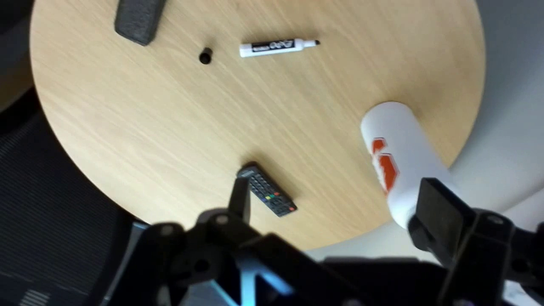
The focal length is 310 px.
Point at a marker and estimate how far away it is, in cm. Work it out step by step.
Pixel: (265, 48)
Endpoints: (239, 51), (319, 42)
Size in the image = √((319 − 239)² + (51 − 42)²) = 81 px
True size ≈ 11.9 cm
Distance from the camera = focal length × true size / size in the image = 310 × 11.9 / 81 = 45.5 cm
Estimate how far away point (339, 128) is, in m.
0.567
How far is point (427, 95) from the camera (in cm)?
53.6
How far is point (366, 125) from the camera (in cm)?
52.6
